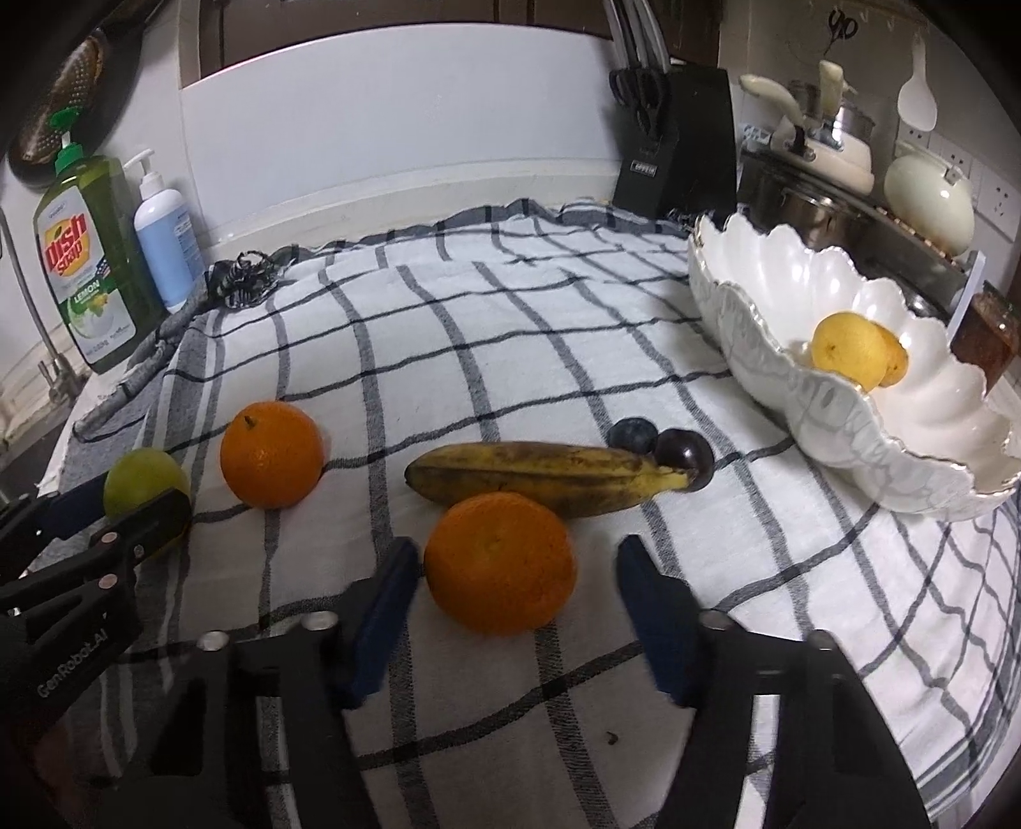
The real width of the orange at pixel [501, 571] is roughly 4.3 centimetres.
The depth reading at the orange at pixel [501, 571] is 10.1 centimetres.
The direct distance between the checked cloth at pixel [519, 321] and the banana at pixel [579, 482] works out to 14.4 centimetres.
